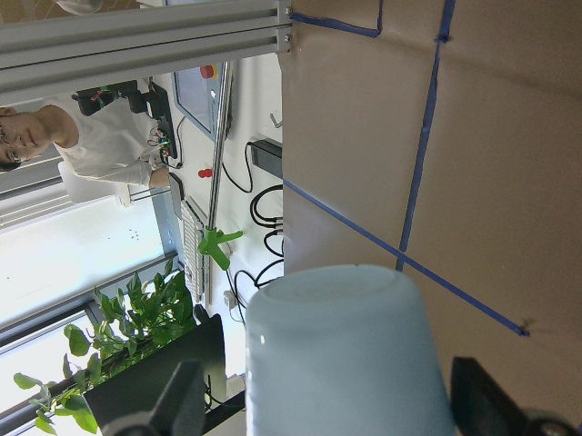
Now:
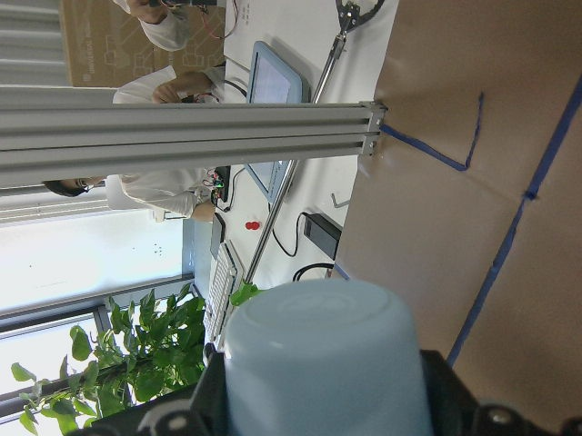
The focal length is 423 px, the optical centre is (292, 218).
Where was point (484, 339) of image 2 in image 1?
[430, 205]
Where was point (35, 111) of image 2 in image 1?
out of view
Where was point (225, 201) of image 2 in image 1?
[175, 157]
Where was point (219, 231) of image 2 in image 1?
[178, 190]
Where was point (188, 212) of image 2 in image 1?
[145, 180]
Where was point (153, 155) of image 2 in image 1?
[40, 77]
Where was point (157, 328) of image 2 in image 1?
[150, 308]
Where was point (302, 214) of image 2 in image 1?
[247, 145]
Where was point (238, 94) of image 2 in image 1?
hidden
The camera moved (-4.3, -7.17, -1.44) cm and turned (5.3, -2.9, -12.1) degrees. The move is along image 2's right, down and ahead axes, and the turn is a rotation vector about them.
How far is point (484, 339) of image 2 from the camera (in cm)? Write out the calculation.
In image 1: (430, 205)
Lens distortion: small
With the camera's turn undone = (430, 205) rotated by (-5.3, 2.9, 12.1) degrees = (450, 276)
Parallax in y = 276 - 339 = -63 px
Pixels from centre = 276 - 218 = 58 px
Depth = (focal length × move down - pixels from centre × move ahead) / parallax = (423 × (-7.17) - 58 × (-1.44)) / (-63) = (-3032.91 - (-83.52)) / (-63) = -2949.39 / (-63) = 46.8 cm
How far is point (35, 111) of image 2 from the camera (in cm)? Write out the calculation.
In image 1: out of view, so can't triangulate
Depth ≈ 34.9 cm
